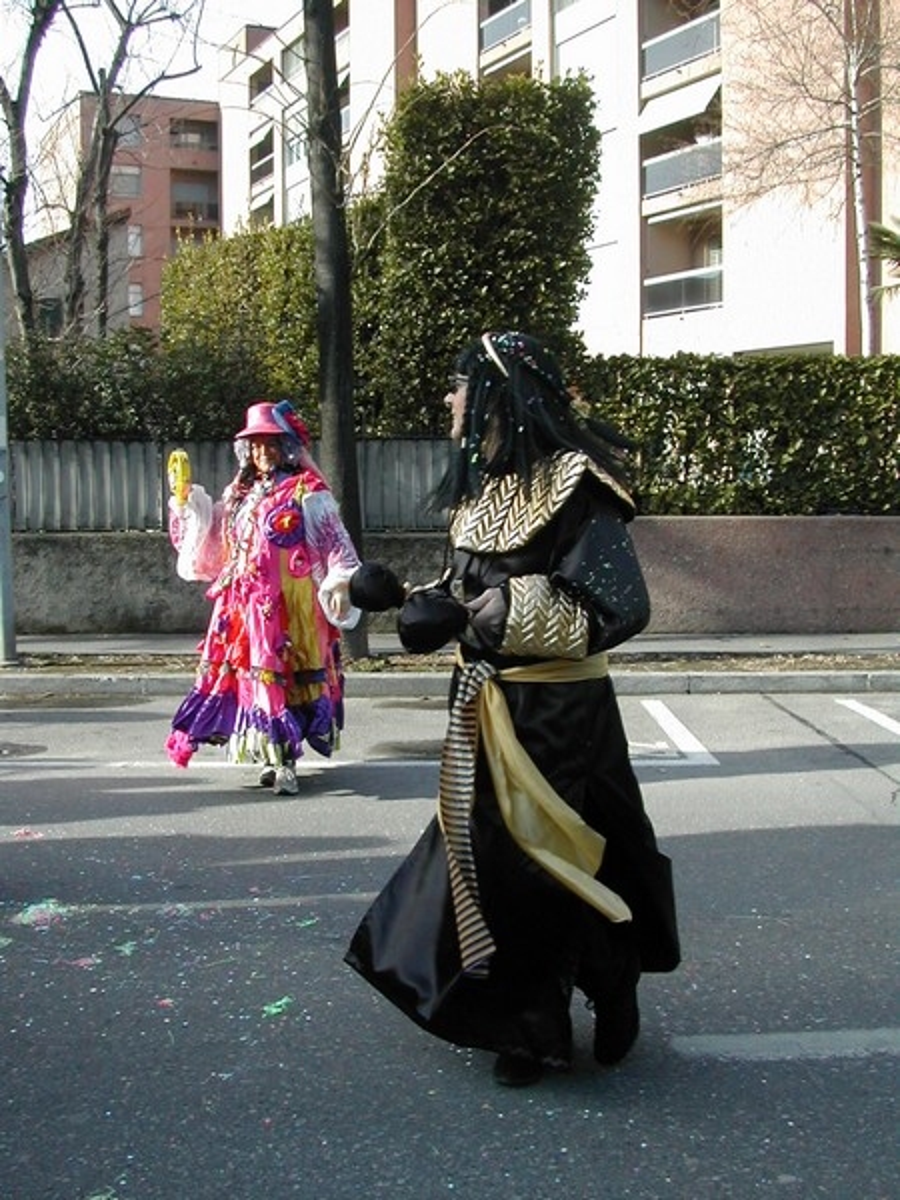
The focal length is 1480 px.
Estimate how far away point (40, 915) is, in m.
4.957
